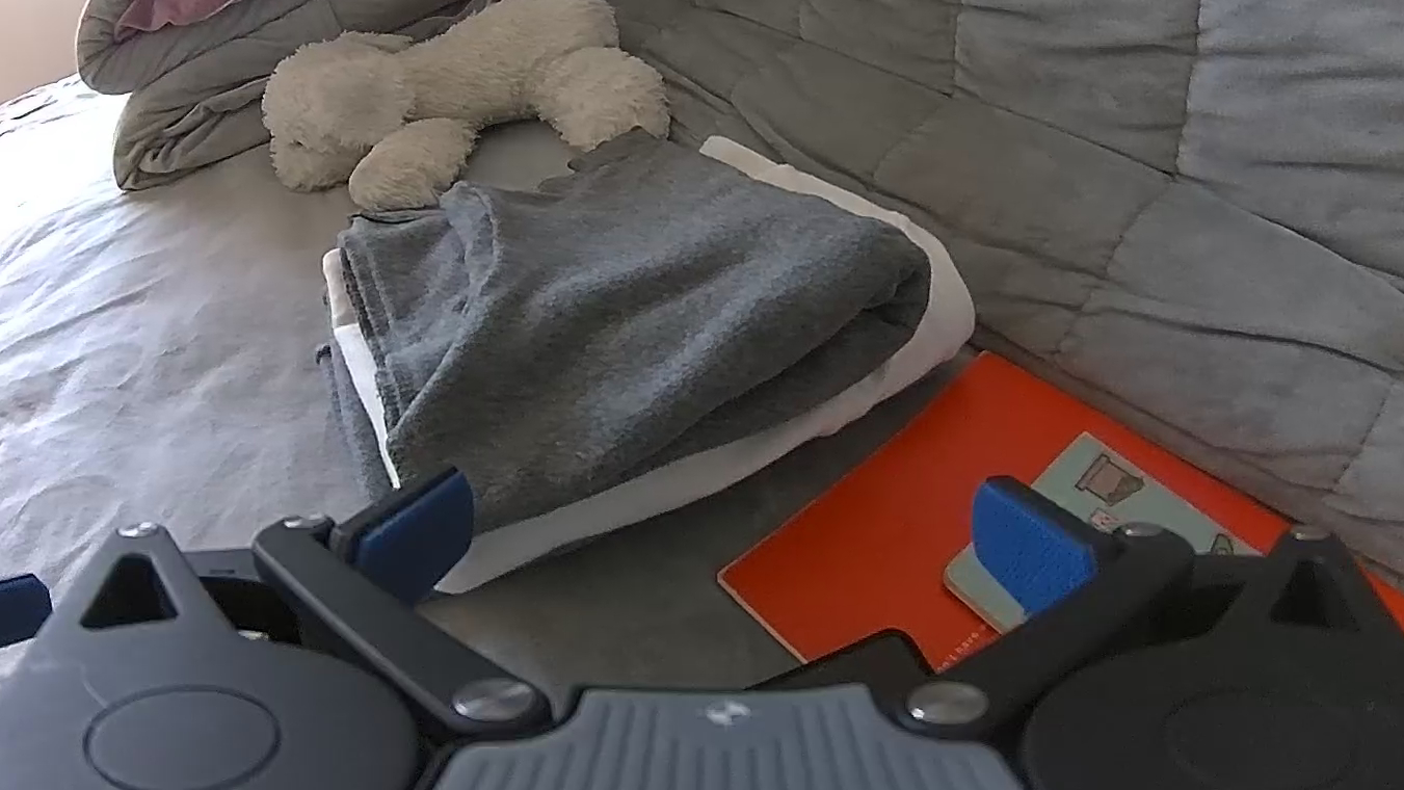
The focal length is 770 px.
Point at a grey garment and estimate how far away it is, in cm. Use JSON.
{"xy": [602, 325], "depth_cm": 24.5}
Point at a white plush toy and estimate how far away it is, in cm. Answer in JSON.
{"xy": [371, 109], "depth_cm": 49.8}
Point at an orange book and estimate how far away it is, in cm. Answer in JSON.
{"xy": [856, 564], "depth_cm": 25.6}
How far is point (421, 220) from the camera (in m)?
0.321
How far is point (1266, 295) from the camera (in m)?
0.250
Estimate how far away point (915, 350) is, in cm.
28.8
